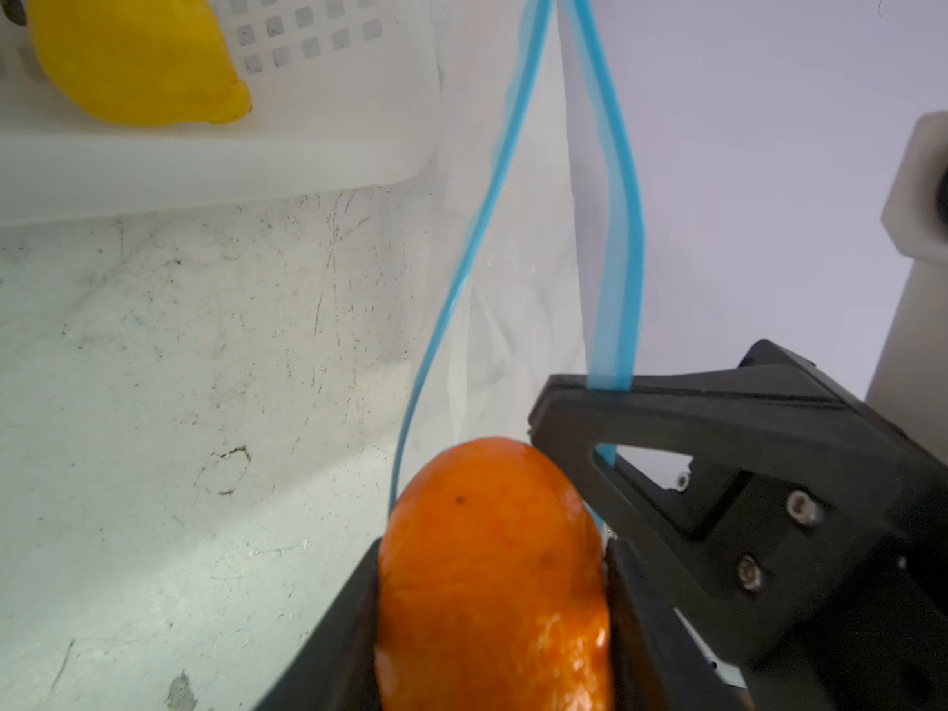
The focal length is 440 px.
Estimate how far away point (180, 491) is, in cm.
18.4
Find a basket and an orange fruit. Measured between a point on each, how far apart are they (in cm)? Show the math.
Basket: pixel (5, 156), depth ≈ 7.1 cm
Orange fruit: pixel (490, 604), depth ≈ 6.9 cm
Difference in the image plane ≈ 10.5 cm
Depth difference = 7.1 - 6.9 = 0.2 cm
Straight-line distance = sqrt(difference in the image plane^2 + depth difference^2) = sqrt(10.5^2 + 0.2^2) = 10.5 cm
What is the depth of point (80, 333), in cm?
15.7
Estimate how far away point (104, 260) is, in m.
0.16
